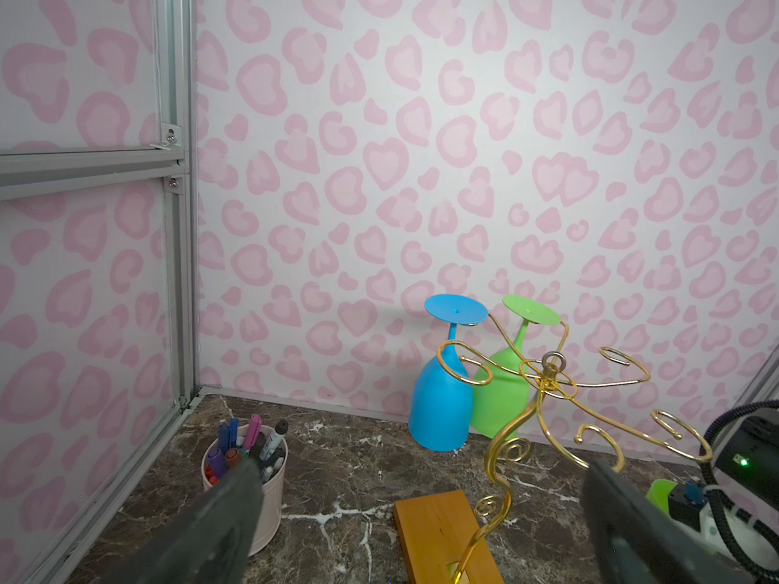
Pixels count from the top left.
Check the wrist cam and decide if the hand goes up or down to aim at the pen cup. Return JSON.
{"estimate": "down"}

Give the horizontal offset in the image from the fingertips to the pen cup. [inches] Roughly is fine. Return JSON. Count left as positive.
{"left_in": 7}

